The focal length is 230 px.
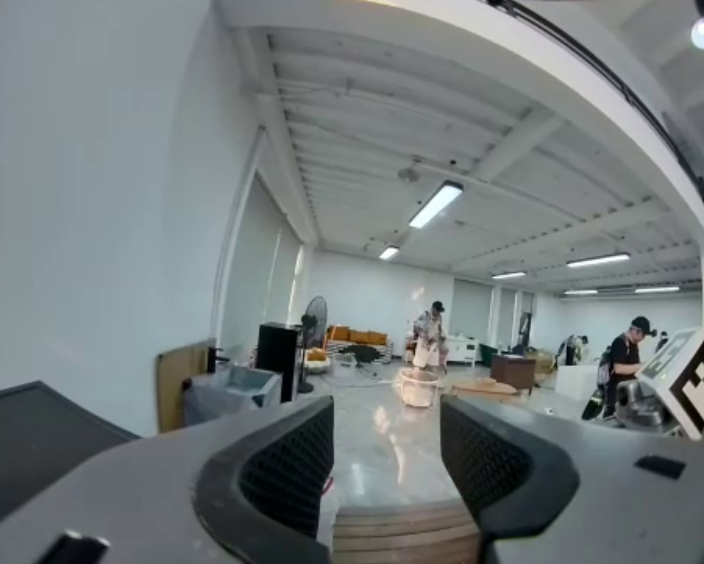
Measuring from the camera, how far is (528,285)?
16.849 feet

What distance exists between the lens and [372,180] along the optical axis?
2.80m

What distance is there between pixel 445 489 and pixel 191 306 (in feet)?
7.42

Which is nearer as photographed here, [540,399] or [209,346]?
[209,346]

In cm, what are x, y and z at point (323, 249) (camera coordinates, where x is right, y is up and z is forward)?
(-72.0, 83.2, 597.4)

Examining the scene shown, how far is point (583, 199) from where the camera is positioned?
1835 millimetres

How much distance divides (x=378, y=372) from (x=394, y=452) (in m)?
2.86

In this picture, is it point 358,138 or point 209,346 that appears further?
point 358,138

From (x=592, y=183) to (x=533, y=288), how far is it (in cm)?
449.2

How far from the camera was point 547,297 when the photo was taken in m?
5.00

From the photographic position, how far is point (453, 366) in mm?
5814

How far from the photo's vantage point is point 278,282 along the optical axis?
4.14m

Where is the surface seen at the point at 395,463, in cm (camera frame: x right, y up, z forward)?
(34.8, -165.2, 179.1)

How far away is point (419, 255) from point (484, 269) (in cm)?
171.0

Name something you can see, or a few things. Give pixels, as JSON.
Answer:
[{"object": "wooden bench", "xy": [398, 542]}]

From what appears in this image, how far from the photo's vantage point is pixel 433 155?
6.661 feet

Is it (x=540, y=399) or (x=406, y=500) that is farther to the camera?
(x=540, y=399)

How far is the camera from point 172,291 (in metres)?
1.16
